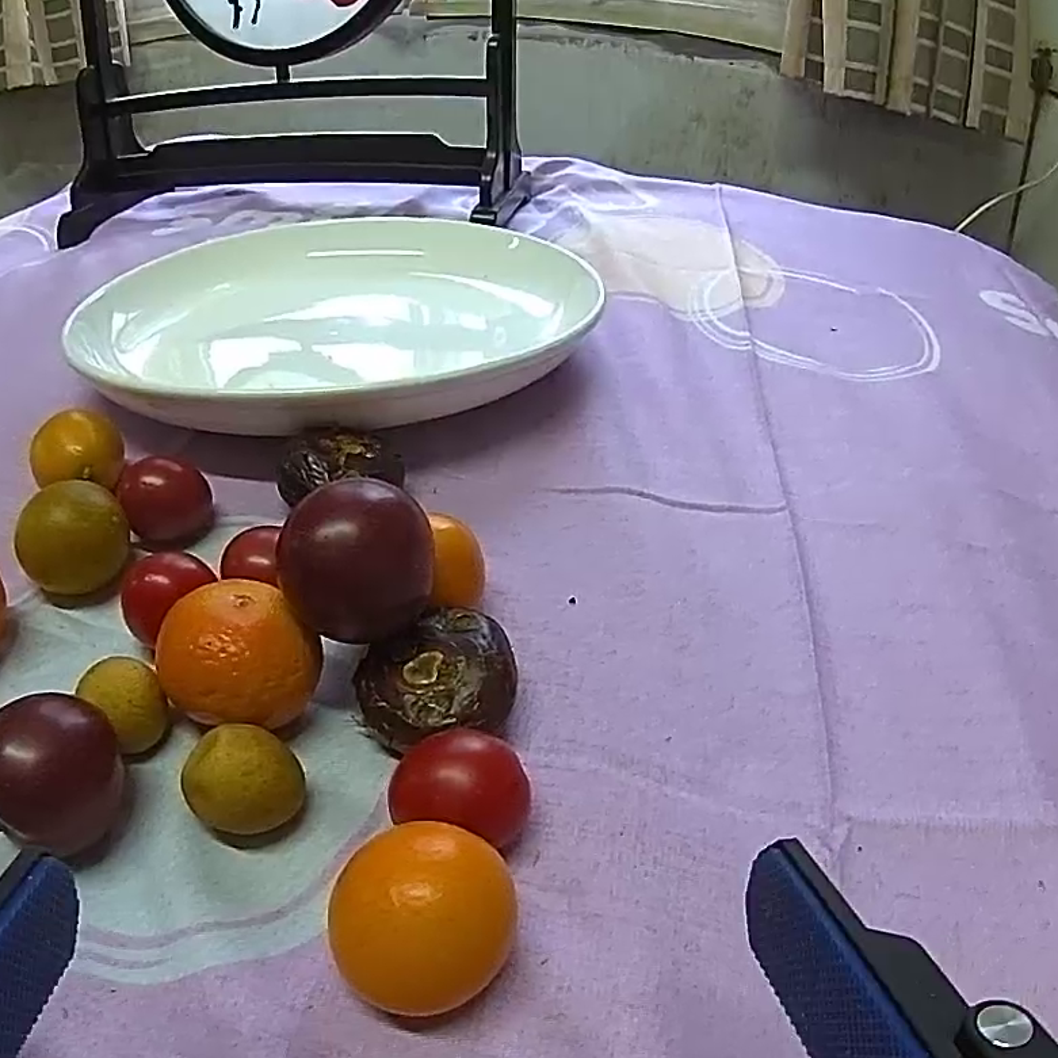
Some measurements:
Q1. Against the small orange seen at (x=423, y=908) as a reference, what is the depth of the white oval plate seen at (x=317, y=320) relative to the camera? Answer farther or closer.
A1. Farther.

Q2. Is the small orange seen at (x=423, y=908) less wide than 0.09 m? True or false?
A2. True.

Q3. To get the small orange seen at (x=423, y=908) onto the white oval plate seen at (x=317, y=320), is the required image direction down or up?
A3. Up.

